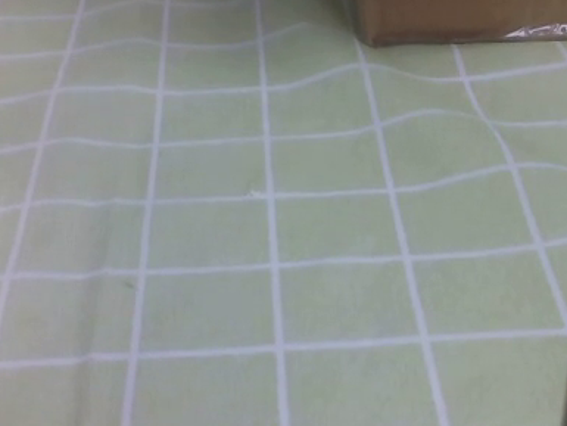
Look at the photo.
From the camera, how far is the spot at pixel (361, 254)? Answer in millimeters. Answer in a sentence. The distance from the camera to the spot at pixel (361, 254) is 323 mm.
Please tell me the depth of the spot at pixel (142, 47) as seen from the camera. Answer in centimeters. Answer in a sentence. From the lens, the spot at pixel (142, 47) is about 44 cm away.
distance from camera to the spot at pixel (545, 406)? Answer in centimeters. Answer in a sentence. Relative to the camera, the spot at pixel (545, 406) sits at a depth of 27 cm.
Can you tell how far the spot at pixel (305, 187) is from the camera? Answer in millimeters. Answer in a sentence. From the viewpoint of this photo, the spot at pixel (305, 187) is 354 mm away.
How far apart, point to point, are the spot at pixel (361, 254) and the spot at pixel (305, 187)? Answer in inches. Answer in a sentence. Measured point to point, the spot at pixel (361, 254) and the spot at pixel (305, 187) are 2 in apart.
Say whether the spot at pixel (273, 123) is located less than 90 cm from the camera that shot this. yes
